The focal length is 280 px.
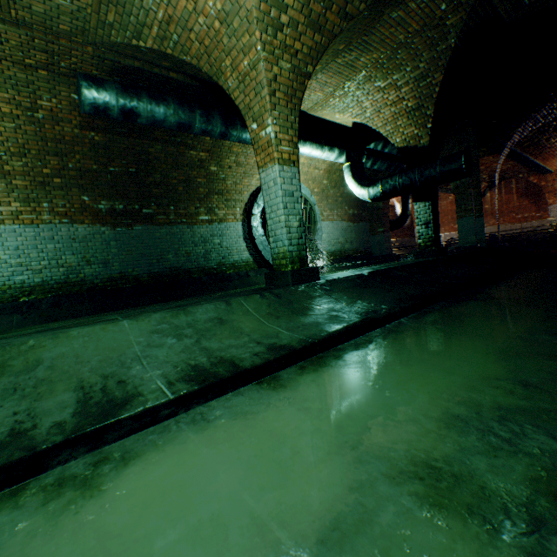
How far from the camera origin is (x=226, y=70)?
13.7 feet

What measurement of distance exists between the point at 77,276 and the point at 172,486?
7.12 meters

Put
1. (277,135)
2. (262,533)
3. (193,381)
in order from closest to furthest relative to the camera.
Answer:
(262,533), (193,381), (277,135)

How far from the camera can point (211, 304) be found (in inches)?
126

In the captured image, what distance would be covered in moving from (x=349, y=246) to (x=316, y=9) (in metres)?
9.94

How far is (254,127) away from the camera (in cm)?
429

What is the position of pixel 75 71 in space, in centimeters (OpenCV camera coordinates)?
(-369, -376, 506)

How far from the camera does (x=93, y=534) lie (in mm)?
958

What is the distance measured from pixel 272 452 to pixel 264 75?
14.4 ft

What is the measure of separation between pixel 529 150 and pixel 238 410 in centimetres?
1837

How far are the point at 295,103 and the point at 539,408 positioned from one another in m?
4.48

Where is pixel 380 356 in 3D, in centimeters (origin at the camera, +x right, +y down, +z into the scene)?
(82, 63, 224)

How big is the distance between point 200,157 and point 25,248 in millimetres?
4757

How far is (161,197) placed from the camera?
308 inches

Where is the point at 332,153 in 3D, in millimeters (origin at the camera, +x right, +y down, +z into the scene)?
(1646, -3840, 8562)

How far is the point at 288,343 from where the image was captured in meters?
2.46

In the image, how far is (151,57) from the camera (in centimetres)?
498

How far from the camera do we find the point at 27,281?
612 cm

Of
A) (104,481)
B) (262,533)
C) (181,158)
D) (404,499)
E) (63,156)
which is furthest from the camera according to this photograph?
(181,158)

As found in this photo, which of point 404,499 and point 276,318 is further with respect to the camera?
point 276,318

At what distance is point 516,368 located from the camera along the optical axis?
5.78 ft

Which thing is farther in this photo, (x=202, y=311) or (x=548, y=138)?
(x=548, y=138)

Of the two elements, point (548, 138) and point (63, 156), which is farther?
point (548, 138)
